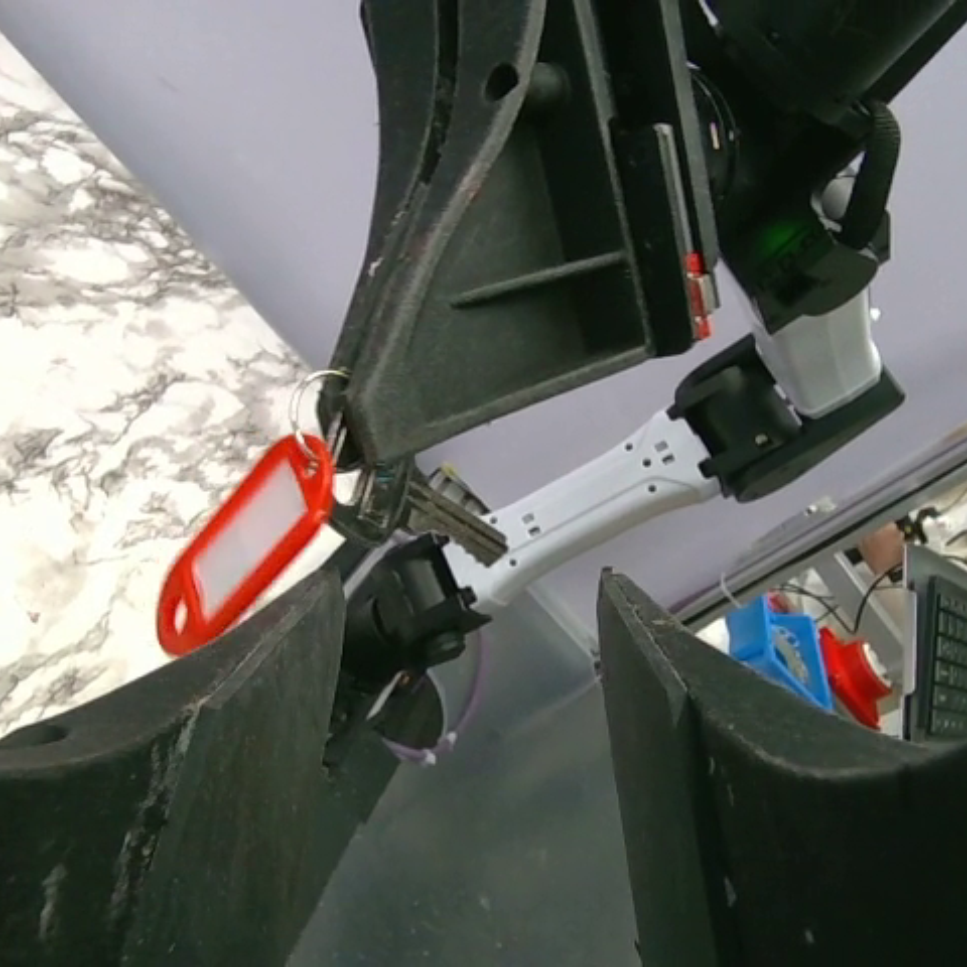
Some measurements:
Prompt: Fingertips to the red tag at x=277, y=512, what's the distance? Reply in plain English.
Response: Something like 4.0 cm.

